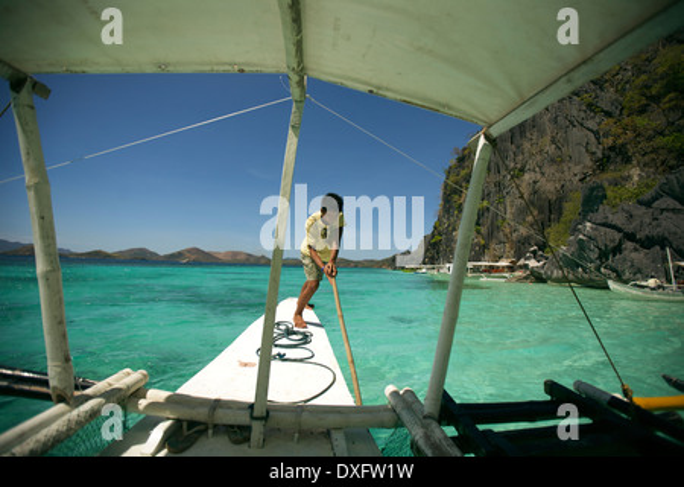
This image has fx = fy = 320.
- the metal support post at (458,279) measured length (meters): 1.25
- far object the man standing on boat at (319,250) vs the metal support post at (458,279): man standing on boat
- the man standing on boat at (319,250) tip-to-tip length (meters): 1.39
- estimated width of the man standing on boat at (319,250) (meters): 0.38
